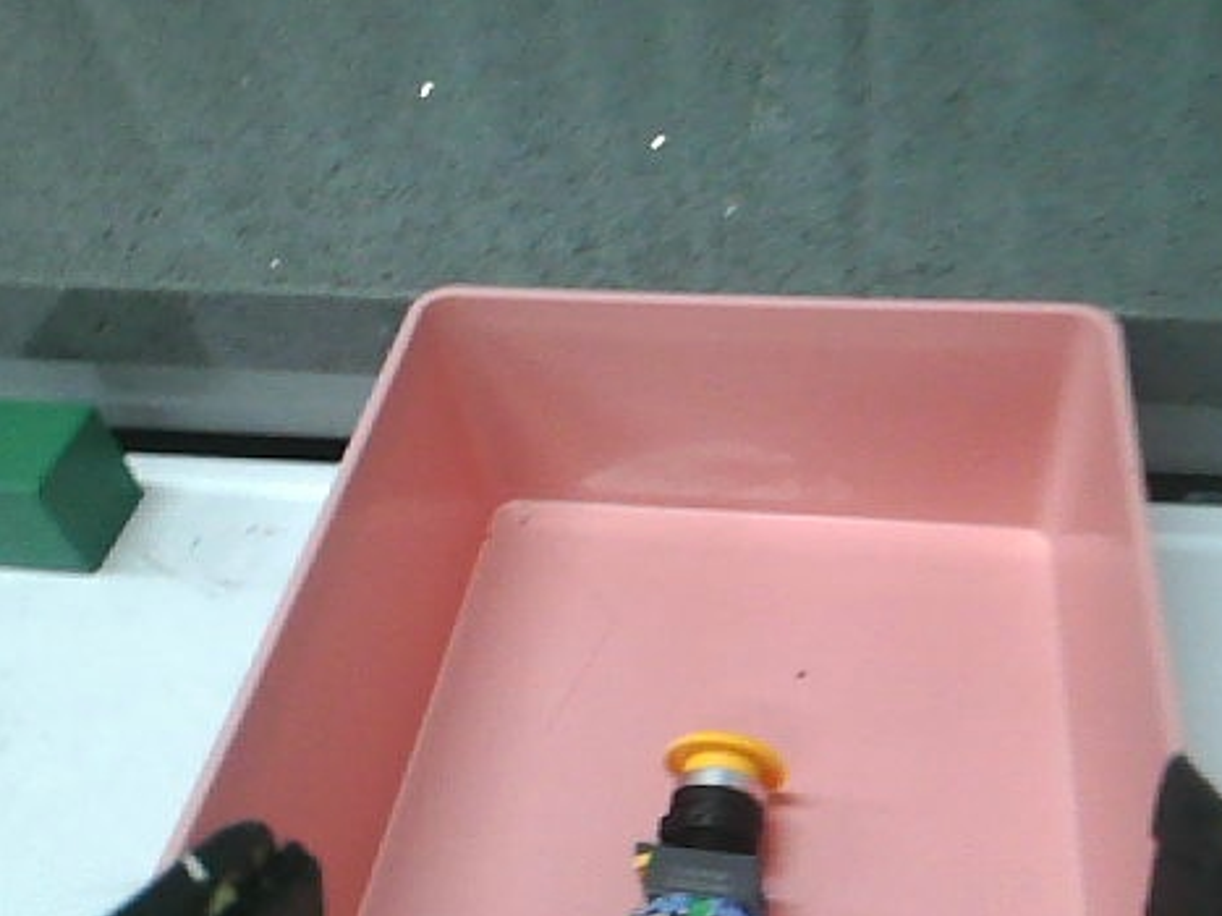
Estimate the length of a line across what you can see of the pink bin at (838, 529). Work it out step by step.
True span ≈ 23.8 cm
Opposite edges: (221, 749), (1173, 749)
Span in the image = 1173 − 221 = 952 px
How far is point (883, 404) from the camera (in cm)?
46.1
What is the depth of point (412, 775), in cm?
43.8
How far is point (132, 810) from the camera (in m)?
0.441
